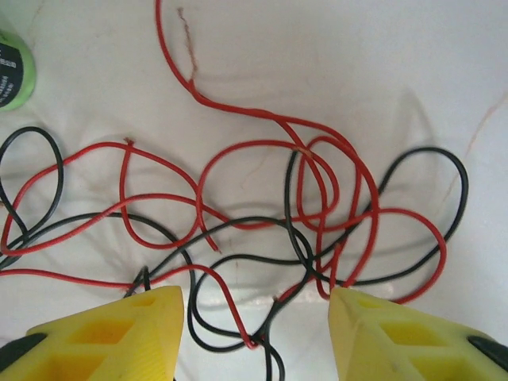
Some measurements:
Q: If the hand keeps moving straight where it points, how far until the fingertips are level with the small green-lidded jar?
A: ~5.1 inches
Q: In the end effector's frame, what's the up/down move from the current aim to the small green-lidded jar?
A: 2.3 inches up
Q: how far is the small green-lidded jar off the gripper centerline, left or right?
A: 5.6 inches left
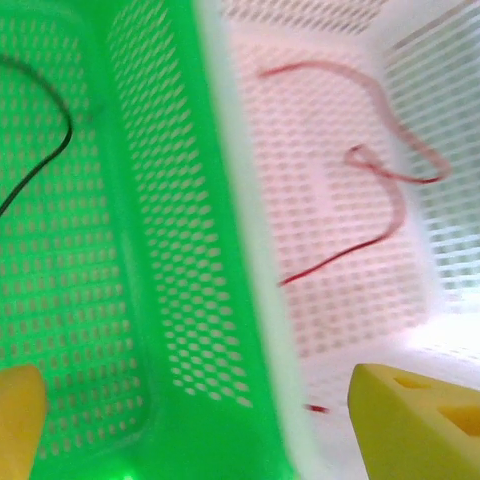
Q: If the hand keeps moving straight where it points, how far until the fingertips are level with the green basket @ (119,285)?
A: ~5.6 inches
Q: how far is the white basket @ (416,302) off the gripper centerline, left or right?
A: 7.5 inches right
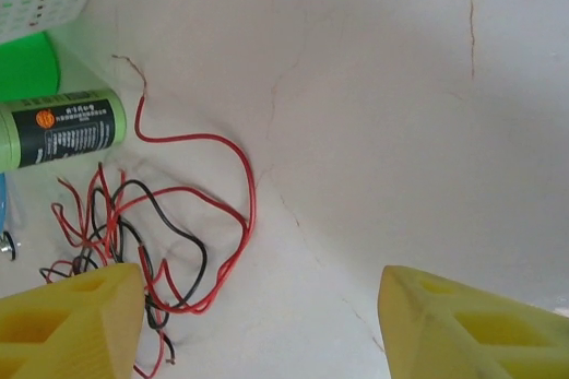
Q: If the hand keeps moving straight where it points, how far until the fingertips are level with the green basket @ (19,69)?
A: ~11.3 inches
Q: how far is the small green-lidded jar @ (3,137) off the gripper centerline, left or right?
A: 6.7 inches left
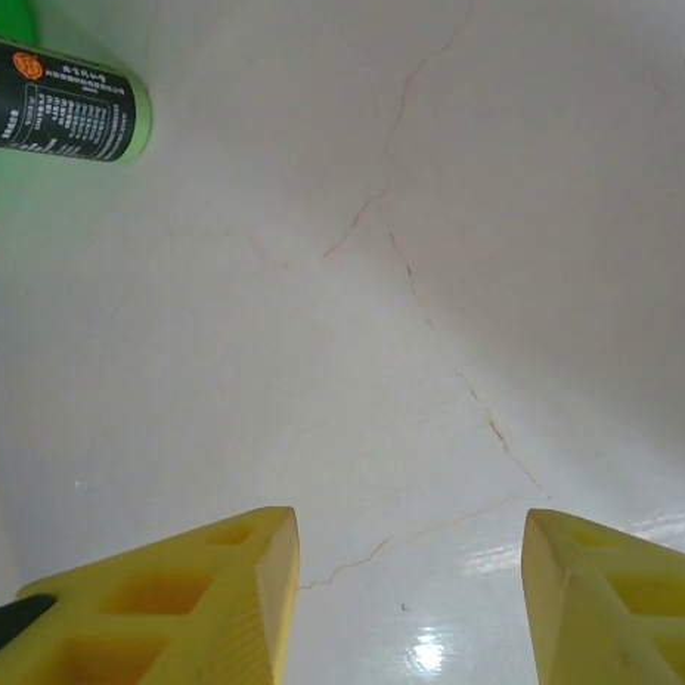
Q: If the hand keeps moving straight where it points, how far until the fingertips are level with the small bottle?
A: ~7.8 inches
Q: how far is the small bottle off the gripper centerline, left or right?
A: 6.9 inches left
